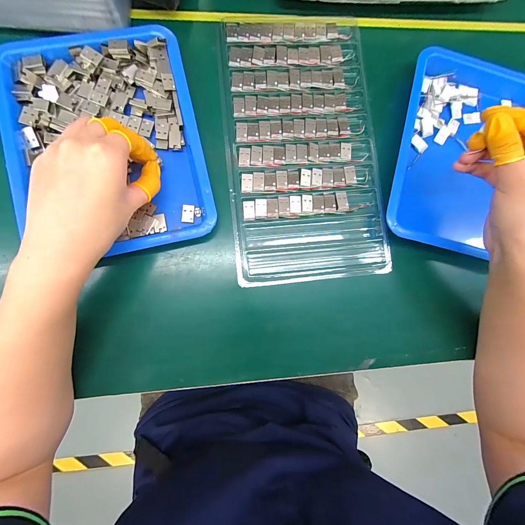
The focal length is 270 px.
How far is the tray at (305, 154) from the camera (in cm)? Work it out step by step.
Endpoints: (290, 23), (315, 280)
Real size ≈ 27.9 cm
Apparent size = √((315 − 290)² + (280 − 23)²) = 258 px
Depth = focal length × real size ÷ apparent size = 270 × 27.9 ÷ 258 = 29.2 cm
